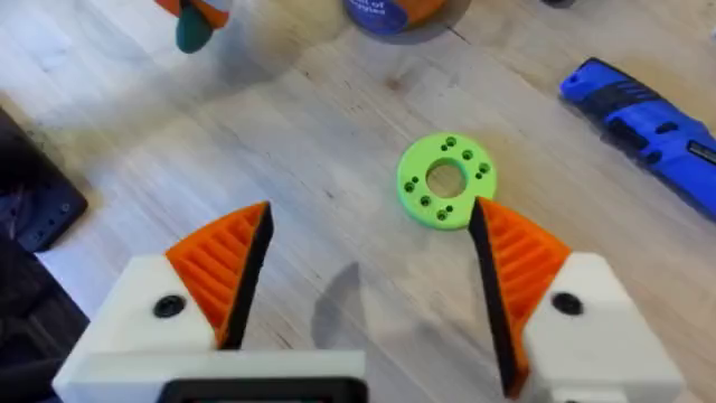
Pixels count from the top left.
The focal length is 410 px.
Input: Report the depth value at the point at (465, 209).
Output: 0.356 metres
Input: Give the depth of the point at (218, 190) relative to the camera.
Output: 0.405 metres
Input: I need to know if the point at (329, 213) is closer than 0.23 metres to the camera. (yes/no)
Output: no
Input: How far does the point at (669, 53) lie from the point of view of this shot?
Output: 0.391 metres
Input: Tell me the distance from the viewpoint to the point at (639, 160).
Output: 0.370 metres
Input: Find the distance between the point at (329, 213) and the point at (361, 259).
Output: 0.053 metres
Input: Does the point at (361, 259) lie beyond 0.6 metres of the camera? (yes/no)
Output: no
